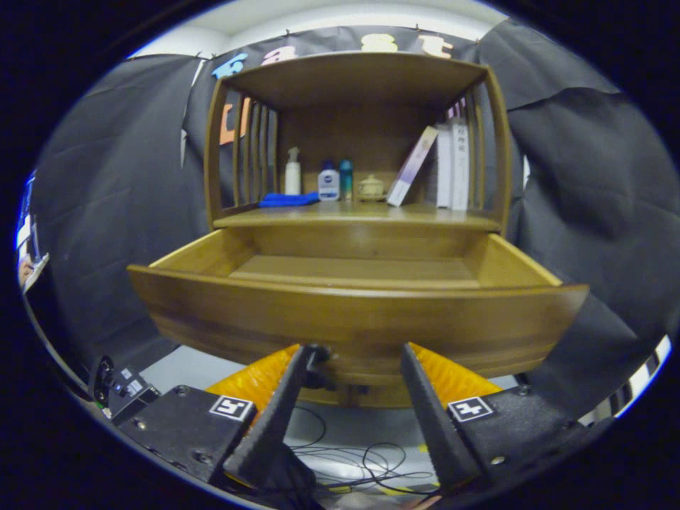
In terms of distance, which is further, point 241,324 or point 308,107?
point 308,107

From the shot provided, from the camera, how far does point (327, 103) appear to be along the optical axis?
523 mm

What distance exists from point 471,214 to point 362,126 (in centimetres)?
44.1

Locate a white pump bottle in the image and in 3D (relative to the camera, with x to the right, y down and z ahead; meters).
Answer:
[292, 171], at (-0.141, -0.278, 0.617)

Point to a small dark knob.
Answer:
[321, 356]

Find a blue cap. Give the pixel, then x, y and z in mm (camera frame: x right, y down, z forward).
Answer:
(329, 166), at (-35, -289, 602)

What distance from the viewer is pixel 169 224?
0.975 meters

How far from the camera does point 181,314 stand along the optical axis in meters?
0.193

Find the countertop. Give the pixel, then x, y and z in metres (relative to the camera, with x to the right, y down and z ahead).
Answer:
[359, 214], at (0.032, -0.078, 0.382)

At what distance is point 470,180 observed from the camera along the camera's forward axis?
1.377 feet

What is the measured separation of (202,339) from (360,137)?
67.0 cm

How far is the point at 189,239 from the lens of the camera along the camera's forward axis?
44.17 inches

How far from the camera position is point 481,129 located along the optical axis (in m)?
0.325

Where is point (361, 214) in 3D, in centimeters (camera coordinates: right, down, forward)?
(3.7, -8.1, 39.1)

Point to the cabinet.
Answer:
(355,77)

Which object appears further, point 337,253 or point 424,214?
point 337,253

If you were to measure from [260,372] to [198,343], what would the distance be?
165mm

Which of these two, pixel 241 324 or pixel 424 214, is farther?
pixel 424 214

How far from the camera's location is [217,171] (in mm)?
377

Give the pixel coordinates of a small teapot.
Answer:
[370, 187]

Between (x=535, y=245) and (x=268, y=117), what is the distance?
1.104 m

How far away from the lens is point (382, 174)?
622mm

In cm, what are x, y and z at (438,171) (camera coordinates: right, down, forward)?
(22.1, -22.2, 45.3)
